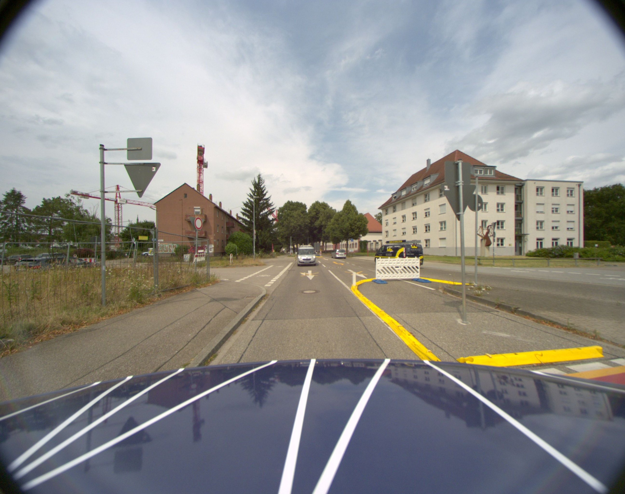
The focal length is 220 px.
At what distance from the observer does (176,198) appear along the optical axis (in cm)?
3775

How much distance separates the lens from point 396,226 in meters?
49.4

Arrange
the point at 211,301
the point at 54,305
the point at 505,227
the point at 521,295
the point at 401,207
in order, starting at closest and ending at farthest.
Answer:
the point at 54,305
the point at 211,301
the point at 521,295
the point at 505,227
the point at 401,207

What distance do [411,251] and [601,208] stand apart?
72838 millimetres

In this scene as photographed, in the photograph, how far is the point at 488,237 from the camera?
29829 mm

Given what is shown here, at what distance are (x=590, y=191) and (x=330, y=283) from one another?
8603 cm

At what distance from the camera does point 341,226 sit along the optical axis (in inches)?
1667

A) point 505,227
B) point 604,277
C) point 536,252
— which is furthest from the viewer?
point 505,227

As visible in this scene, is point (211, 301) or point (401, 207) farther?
point (401, 207)

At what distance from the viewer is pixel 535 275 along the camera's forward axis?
42.5 ft

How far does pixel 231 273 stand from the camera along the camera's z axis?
1599 centimetres

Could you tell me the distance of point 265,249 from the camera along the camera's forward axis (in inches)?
1850

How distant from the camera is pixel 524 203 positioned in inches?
1377

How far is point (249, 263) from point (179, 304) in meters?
15.9

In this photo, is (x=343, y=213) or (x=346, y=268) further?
(x=343, y=213)

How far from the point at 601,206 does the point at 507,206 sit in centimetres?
4668

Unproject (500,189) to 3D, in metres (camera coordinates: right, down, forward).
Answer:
(30.34, -9.69, 35.71)

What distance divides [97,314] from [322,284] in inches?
305

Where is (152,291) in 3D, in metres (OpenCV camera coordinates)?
(-4.50, 1.16, 6.13)

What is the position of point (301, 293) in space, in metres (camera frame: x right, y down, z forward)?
(-0.47, 1.66, 8.35)

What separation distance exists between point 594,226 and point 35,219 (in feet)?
465

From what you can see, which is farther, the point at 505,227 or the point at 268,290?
the point at 505,227

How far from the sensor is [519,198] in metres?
35.4
